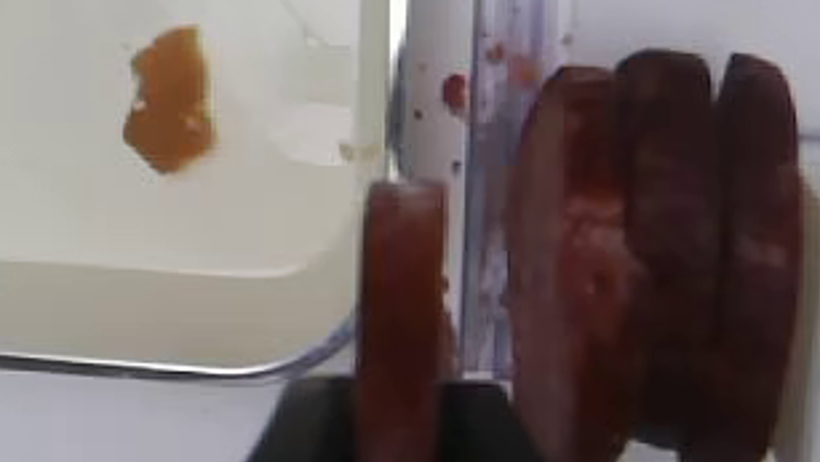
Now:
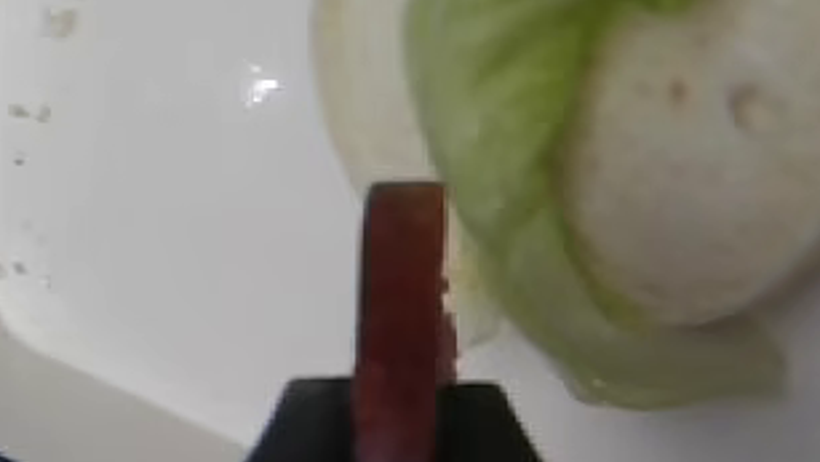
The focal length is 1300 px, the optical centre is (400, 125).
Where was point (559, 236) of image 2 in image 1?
out of view
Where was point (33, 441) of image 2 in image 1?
out of view
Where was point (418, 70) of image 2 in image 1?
out of view
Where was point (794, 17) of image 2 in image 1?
out of view
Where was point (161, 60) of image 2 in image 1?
out of view
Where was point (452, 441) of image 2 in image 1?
on the gripper
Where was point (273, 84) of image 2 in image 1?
out of view
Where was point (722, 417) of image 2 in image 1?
out of view
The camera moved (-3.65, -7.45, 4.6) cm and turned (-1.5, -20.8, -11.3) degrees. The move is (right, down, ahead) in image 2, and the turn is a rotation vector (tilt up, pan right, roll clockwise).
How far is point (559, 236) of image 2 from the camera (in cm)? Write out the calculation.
Same point in image 1: out of view, so can't triangulate
Estimated depth ~ 18.8 cm
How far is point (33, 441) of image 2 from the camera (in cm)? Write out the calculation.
Same point in image 1: out of view, so can't triangulate
Estimated depth ~ 25.4 cm
